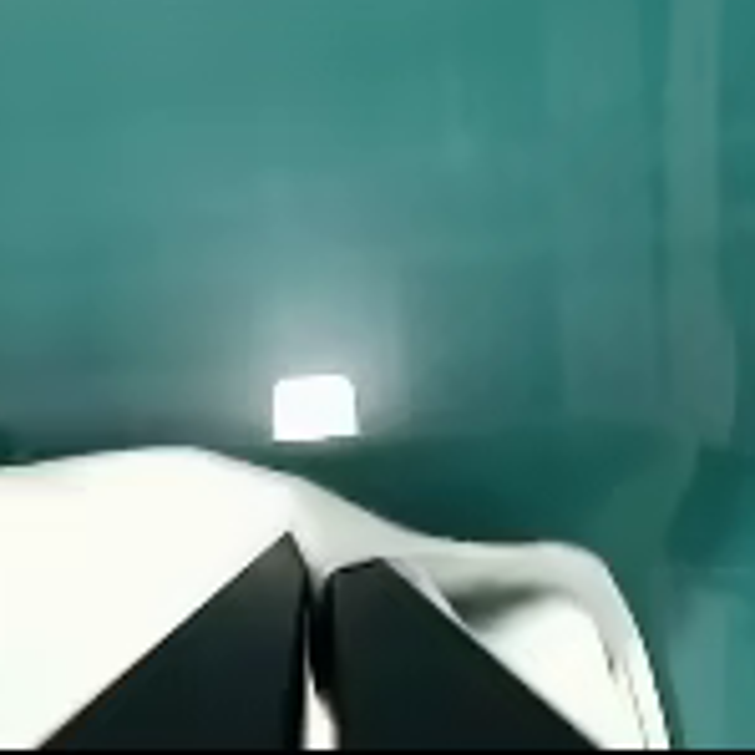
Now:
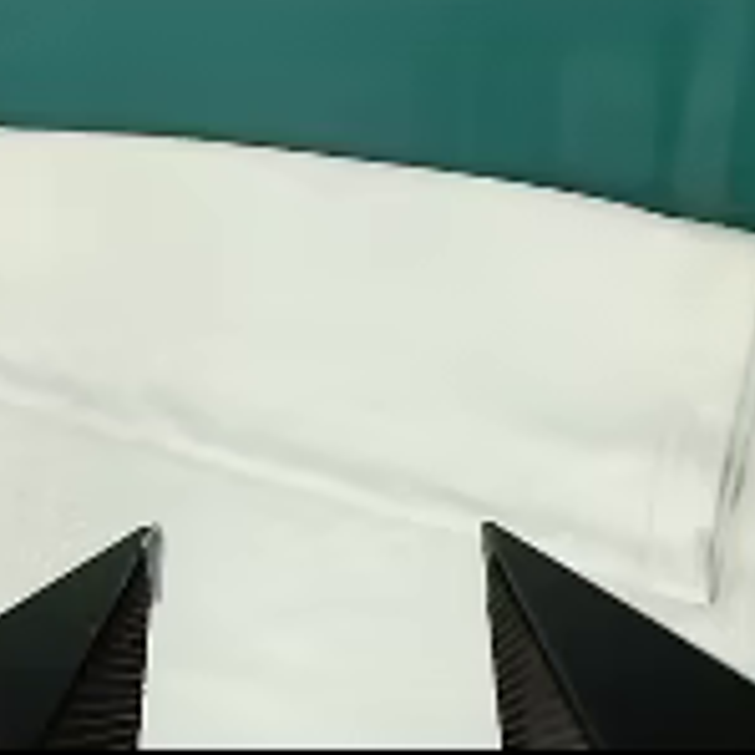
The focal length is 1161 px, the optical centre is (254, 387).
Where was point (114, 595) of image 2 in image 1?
on the gripper
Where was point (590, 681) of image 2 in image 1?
on the gripper
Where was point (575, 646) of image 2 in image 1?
on the gripper
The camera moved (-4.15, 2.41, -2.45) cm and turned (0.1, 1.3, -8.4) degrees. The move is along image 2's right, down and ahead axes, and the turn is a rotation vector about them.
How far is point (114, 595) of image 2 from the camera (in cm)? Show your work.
Match in image 1: it moves with the camera, so can't triangulate
Depth by eye ≈ 14.1 cm
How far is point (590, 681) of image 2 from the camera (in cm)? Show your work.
Match in image 1: it moves with the camera, so can't triangulate
Depth by eye ≈ 13.0 cm
